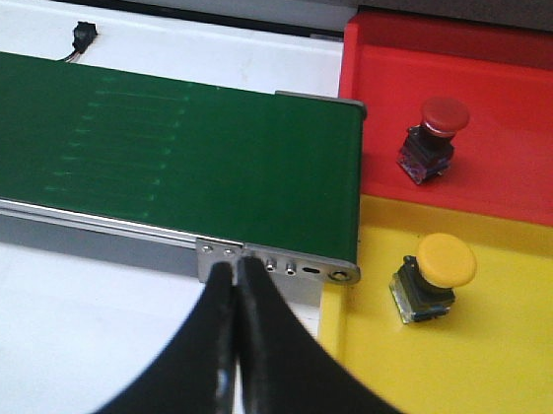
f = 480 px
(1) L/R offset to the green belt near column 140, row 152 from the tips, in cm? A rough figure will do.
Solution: Left by 8 centimetres.
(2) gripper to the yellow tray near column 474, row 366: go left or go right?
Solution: Right.
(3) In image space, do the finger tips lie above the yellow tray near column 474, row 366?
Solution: Yes.
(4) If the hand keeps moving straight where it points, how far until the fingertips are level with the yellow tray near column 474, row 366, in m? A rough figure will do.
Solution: 0.18 metres.
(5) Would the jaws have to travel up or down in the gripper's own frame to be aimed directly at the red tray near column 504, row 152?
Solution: Down.
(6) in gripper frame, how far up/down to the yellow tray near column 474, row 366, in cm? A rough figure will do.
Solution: Down by 19 centimetres.
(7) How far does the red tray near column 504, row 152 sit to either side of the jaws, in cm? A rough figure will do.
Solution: Right by 25 centimetres.
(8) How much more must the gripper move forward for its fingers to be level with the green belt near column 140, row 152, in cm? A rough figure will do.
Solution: 26 centimetres.
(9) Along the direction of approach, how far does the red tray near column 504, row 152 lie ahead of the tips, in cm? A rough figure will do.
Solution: 35 centimetres.
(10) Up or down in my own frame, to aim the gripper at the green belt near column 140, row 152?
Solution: Down.
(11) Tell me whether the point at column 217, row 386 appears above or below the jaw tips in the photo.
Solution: Below.
